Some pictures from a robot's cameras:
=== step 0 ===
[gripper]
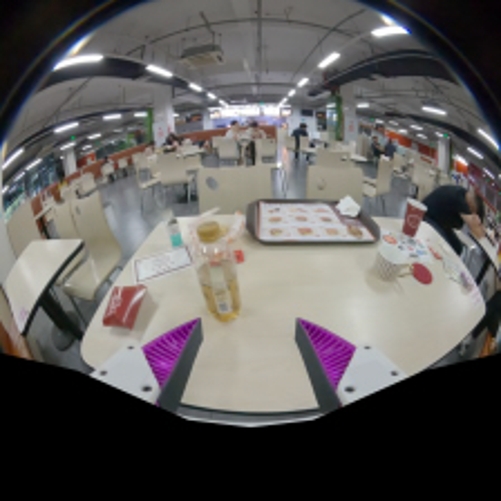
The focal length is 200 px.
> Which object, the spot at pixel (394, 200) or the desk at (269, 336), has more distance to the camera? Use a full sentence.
Of the spot at pixel (394, 200) and the desk at (269, 336), the more distant from the viewpoint is the spot at pixel (394, 200).
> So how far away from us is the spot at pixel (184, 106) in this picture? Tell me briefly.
The spot at pixel (184, 106) sits 5.71 metres from the camera.
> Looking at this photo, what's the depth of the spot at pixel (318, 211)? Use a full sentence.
From the viewpoint of this photo, the spot at pixel (318, 211) is 0.66 metres away.
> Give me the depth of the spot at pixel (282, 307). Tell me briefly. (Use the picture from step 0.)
The depth of the spot at pixel (282, 307) is 0.35 metres.
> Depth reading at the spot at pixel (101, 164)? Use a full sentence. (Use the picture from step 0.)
The estimated depth of the spot at pixel (101, 164) from the camera is 4.65 metres.
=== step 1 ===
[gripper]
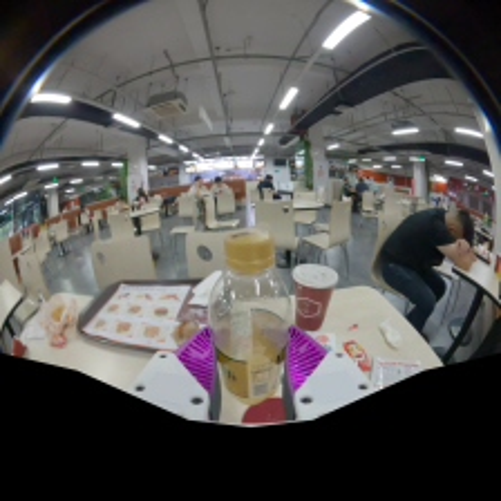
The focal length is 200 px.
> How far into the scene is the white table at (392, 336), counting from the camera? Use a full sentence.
The estimated depth of the white table at (392, 336) from the camera is 0.30 metres.
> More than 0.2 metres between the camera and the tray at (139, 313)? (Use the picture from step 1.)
yep
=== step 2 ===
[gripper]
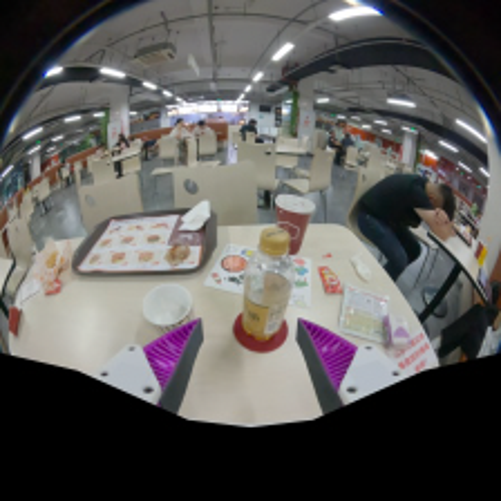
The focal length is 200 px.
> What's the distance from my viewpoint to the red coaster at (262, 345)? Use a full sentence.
The camera is separated from the red coaster at (262, 345) by 0.27 metres.
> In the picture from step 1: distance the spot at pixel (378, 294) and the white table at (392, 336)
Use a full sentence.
As the crow flies, the spot at pixel (378, 294) to the white table at (392, 336) is 0.18 metres.
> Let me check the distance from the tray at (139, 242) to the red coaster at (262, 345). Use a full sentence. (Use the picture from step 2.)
A straight line from the tray at (139, 242) to the red coaster at (262, 345) would be 0.41 metres long.
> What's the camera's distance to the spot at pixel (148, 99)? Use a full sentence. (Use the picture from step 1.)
The scene depth at the spot at pixel (148, 99) is 2.61 metres.
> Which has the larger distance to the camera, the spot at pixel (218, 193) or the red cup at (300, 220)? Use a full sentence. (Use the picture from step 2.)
Of the spot at pixel (218, 193) and the red cup at (300, 220), the camera is farther from the spot at pixel (218, 193).
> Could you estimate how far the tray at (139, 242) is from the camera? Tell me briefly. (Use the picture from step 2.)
The scene depth at the tray at (139, 242) is 0.46 metres.
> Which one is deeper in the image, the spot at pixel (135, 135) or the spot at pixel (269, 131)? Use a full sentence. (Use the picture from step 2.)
Of the spot at pixel (269, 131) and the spot at pixel (135, 135), the more remote from the camera is the spot at pixel (269, 131).
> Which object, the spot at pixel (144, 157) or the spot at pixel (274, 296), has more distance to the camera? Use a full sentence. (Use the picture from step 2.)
As for the spot at pixel (144, 157) and the spot at pixel (274, 296), the farther away is the spot at pixel (144, 157).
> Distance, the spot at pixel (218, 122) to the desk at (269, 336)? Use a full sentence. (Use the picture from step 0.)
The vector from the spot at pixel (218, 122) to the desk at (269, 336) has a length of 7.89 metres.
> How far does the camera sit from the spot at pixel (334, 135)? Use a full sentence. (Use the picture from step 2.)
The spot at pixel (334, 135) is at a depth of 5.25 metres.
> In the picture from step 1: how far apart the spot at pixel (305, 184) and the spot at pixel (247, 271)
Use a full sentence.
The actual distance between the spot at pixel (305, 184) and the spot at pixel (247, 271) is close to 6.75 metres.
